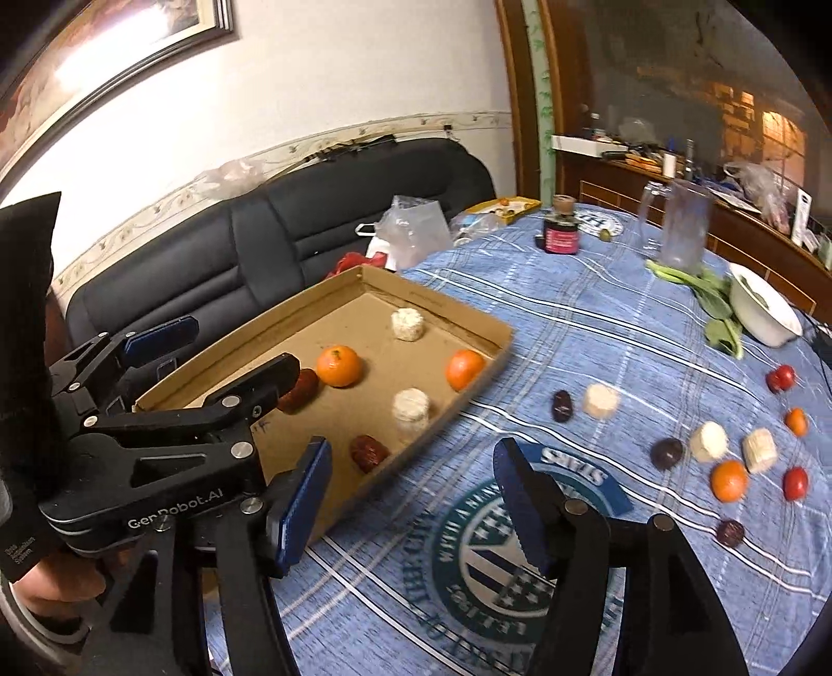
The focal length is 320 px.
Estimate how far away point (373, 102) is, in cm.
102.1
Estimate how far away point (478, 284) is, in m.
0.367
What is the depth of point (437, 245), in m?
0.793
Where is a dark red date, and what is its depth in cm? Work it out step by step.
Position in the image: (304, 390)
Edges: (286, 413), (316, 373)
Apparent span = sqrt((316 - 286)^2 + (413 - 373)^2) = 50 px
Actual span ≈ 4.1 cm
Distance = focal length * actual span / apparent span = 320 * 4.1 / 50 = 26.2 cm
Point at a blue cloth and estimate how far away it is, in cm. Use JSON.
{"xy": [572, 323], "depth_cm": 30.3}
